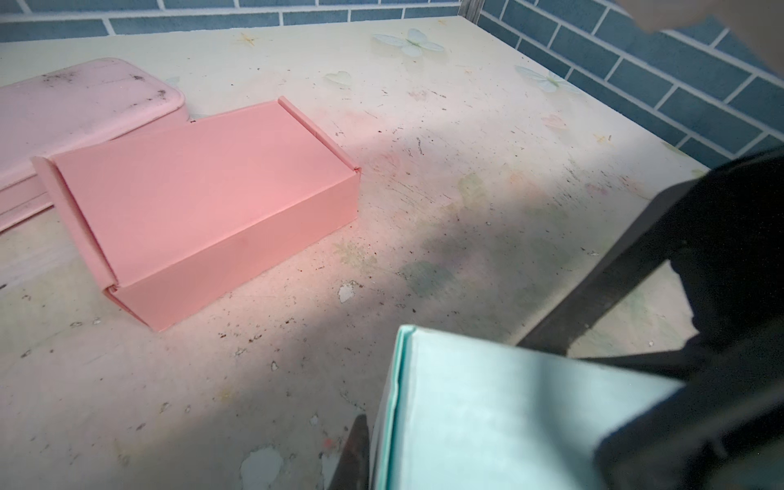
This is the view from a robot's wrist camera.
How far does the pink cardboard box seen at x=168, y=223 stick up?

I'd say 4.4 centimetres.

